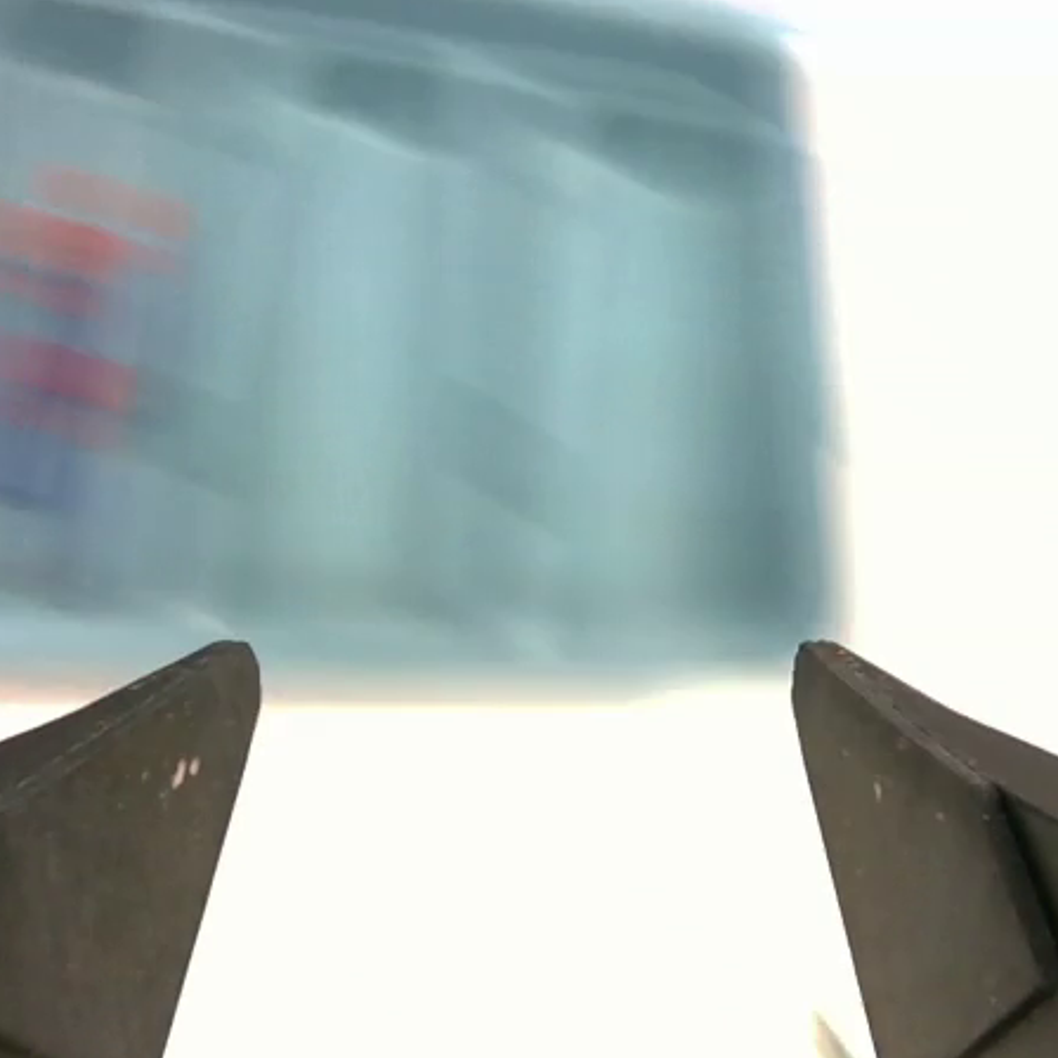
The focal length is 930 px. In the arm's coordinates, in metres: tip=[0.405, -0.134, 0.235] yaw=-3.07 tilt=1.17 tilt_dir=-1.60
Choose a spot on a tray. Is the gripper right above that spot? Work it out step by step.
Tray: at (508, 336)
Going straight down, the gripper lands at: (423, 755)
Error right in the picture ≈ 0.030 m
Error up in the picture ≈ 0.180 m
Picture right, in the arm's axes = (cos(yaw), sin(yaw)) = (cos(-3.07), sin(-3.07)) = (-0.997, -0.072)
Picture up, in the arm's axes = (-sin(yaw), cos(yaw)) = (0.072, -0.997)
Move = error right · picture right + error up · picture up = 0.030 · (-0.997, -0.072) + 0.180 · (0.072, -0.997) = (-0.017, -0.182) m
New position = tip + move = (0.405, -0.134) + (-0.017, -0.182) = (0.388, -0.316) m
Distance to move = √((-0.017)² + (-0.182)²) = 0.183 m
Lined up (within 0.02 m)? 0.183 ≥ 0.02, so no
